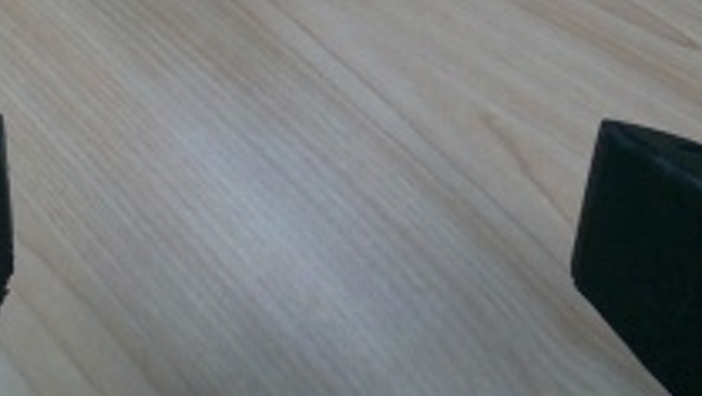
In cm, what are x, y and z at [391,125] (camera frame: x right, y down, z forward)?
(0.9, -1.8, 17.8)

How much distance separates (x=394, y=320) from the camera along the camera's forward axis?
153mm

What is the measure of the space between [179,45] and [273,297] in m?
0.074

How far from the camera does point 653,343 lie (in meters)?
0.093

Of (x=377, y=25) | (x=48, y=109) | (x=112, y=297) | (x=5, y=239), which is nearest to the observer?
(x=5, y=239)

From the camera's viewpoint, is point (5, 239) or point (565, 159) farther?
point (565, 159)

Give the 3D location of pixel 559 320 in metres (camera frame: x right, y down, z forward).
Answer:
(0.040, 0.024, 0.157)

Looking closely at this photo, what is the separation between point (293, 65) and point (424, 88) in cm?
3.3

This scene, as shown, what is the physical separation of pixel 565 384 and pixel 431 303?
2.8 cm

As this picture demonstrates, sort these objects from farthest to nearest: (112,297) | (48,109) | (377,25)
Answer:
(377,25) → (48,109) → (112,297)

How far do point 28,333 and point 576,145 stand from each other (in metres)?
0.129

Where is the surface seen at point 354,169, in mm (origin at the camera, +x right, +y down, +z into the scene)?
(0, -7, 171)

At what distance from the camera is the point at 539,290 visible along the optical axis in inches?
6.31

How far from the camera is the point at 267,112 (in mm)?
176

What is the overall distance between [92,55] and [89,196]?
0.043 metres

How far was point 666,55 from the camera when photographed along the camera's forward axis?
0.200 m

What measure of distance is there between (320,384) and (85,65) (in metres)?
0.098

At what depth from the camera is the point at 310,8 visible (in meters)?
0.196

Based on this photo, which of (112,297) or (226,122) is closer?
(112,297)

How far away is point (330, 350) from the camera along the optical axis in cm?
14.8

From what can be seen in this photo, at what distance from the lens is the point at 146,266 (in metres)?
0.152

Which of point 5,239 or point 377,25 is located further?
point 377,25

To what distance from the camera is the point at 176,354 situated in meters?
0.143
